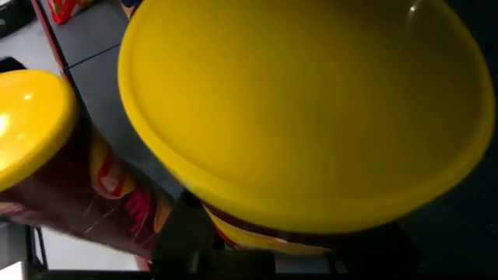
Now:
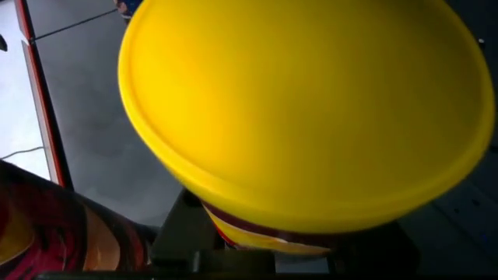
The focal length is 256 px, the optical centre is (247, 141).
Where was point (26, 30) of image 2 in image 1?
[59, 60]
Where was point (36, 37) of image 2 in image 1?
[69, 66]
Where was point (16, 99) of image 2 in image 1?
hidden
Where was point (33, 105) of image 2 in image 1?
hidden
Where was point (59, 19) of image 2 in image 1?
[86, 49]
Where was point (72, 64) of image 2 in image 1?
[104, 85]
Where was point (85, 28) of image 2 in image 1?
[110, 54]
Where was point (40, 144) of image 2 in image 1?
hidden
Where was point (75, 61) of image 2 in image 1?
[106, 82]
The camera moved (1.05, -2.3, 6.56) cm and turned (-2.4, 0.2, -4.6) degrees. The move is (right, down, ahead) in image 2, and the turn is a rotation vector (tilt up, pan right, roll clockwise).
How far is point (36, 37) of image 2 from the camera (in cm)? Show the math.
Match in image 1: (69, 66)
Lens distortion: small
Without the rotation = (69, 66) rotated by (2.4, -0.2, 4.6) degrees = (72, 40)
Disparity in x = 72 - 36 = 36 px
Pixels from centre = 72 - 247 = -175 px
Depth = (focal length · move right - pixels from centre · move ahead) / disparity = (256 · 1.05 - (-175) · 6.56) / 36 = (268.8 - (-1148)) / 36 = 1416.8 / 36 = 39.4 cm
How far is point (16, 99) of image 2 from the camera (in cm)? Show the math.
Match in image 1: hidden, so can't triangulate
Depth by eye ≈ 32.5 cm
